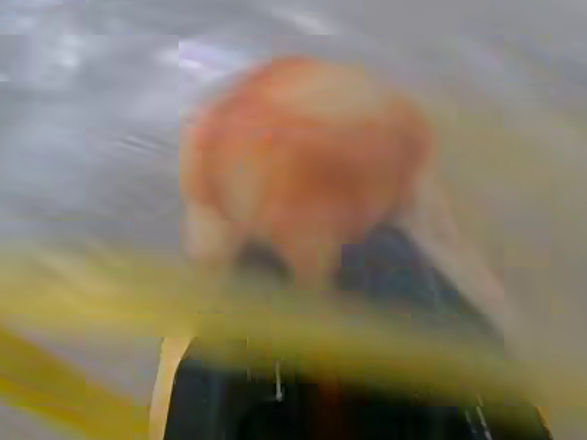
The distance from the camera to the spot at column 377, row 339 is 82 mm.
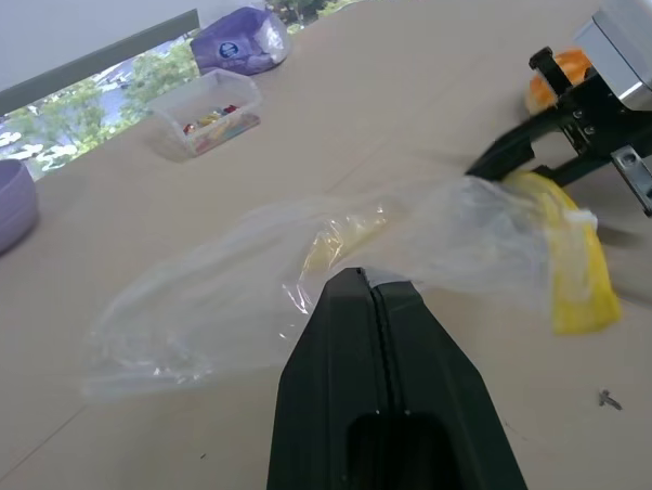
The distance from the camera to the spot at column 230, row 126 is 474 mm.
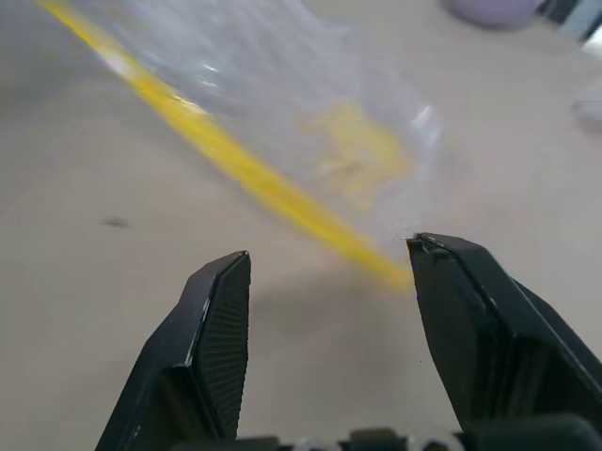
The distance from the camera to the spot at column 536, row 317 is 62 mm.
